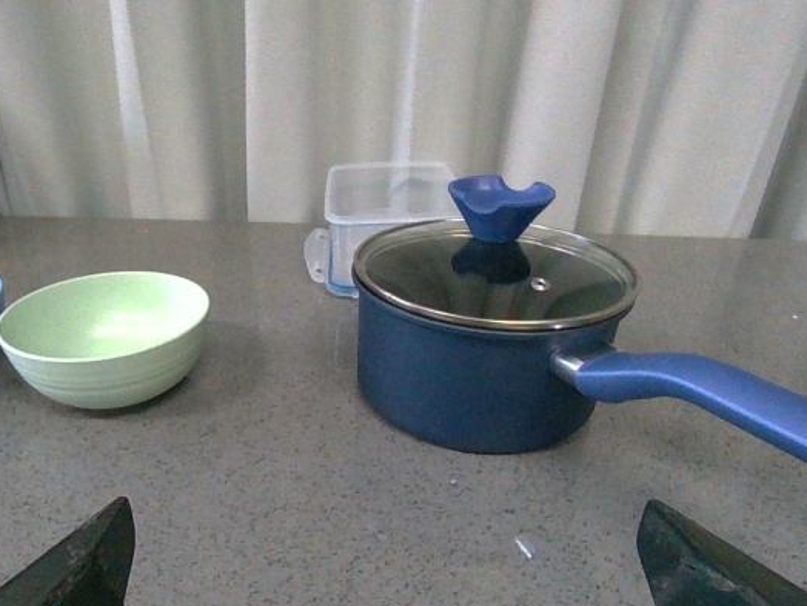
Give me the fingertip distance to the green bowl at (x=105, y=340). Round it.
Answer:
0.40 m
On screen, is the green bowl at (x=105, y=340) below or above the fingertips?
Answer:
above
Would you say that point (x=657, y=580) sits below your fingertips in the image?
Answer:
yes
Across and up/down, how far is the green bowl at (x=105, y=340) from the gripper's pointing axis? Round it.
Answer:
0.17 m to the left, then 0.14 m down
